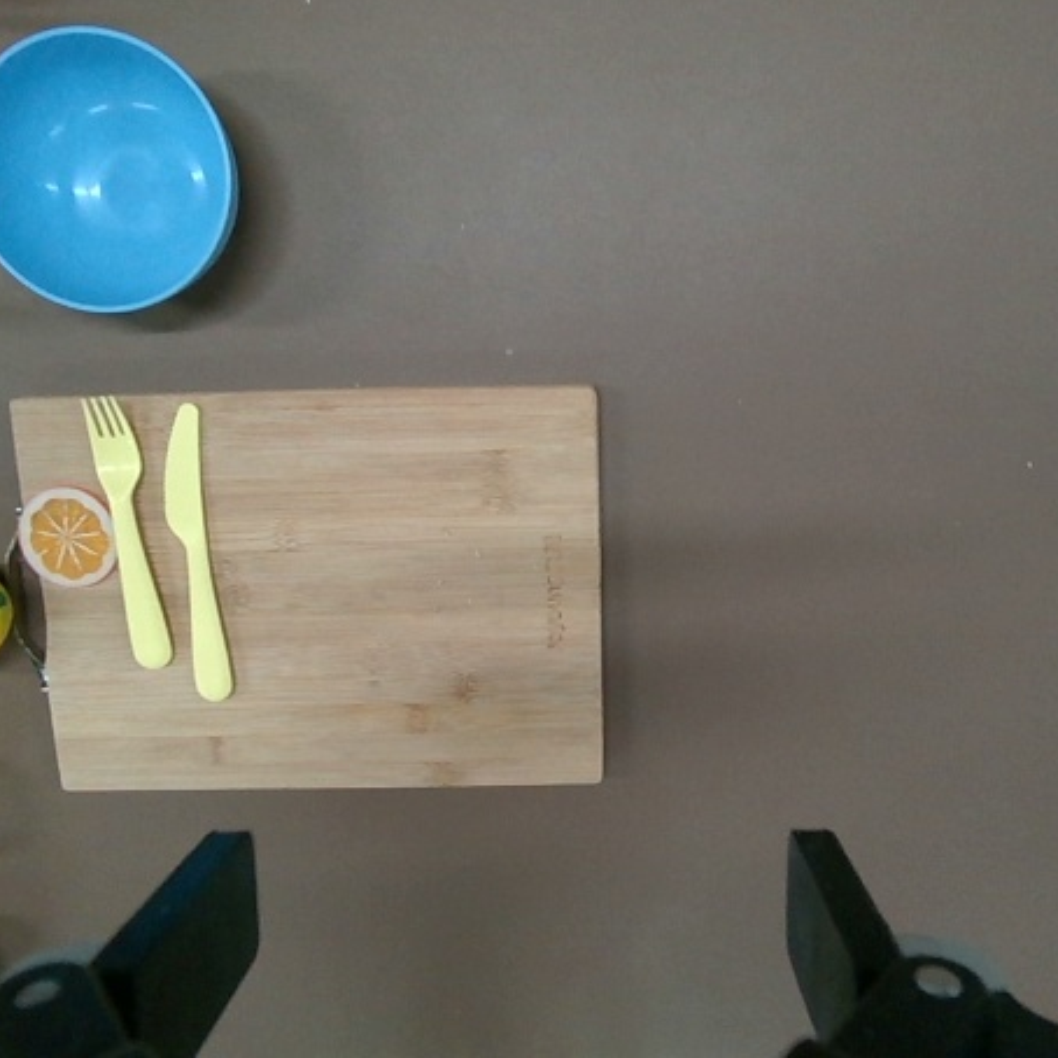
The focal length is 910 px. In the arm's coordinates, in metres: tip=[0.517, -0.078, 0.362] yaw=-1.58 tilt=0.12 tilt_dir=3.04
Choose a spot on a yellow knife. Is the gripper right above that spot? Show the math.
Yellow knife: at (182, 464)
Going straight down, the gripper lands at: (569, 485)
Offset right in the image ≈ -0.218 m
Offset up in the image ≈ 0.017 m
Image right, in the arm's axes = (cos(yaw), sin(yaw)) = (cos(-1.58), sin(-1.58)) = (-0.009, -1.000)
Image up, in the arm's axes = (-sin(yaw), cos(yaw)) = (1.000, -0.009)
Move = offset right × image right + offset up × image up = -0.218 × (-0.009, -1.000) + 0.017 × (1.000, -0.009) = (0.019, 0.218) m
Goal = tip + move = (0.517, -0.078) + (0.019, 0.218) = (0.536, 0.140) m
Length of the move = √(0.019² + 0.218²) = 0.219 m
Lined up (within 0.02 m)? 0.219 ≥ 0.02, so no
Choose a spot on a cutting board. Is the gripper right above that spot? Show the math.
Cutting board: at (404, 534)
Going straight down, the gripper lands at: (569, 485)
Offset right in the image ≈ -0.096 m
Offset up in the image ≈ -0.027 m
Image right, in the arm's axes = (cos(yaw), sin(yaw)) = (cos(-1.58), sin(-1.58)) = (-0.009, -1.000)
Image up, in the arm's axes = (-sin(yaw), cos(yaw)) = (1.000, -0.009)
Move = offset right × image right + offset up × image up = -0.096 × (-0.009, -1.000) + (-0.027) × (1.000, -0.009) = (-0.026, 0.096) m
Goal = tip + move = (0.517, -0.078) + (-0.026, 0.096) = (0.491, 0.018) m
Length of the move = √((-0.026)² + 0.096²) = 0.099 m
Lined up (within 0.02 m)? 0.099 ≥ 0.02, so no
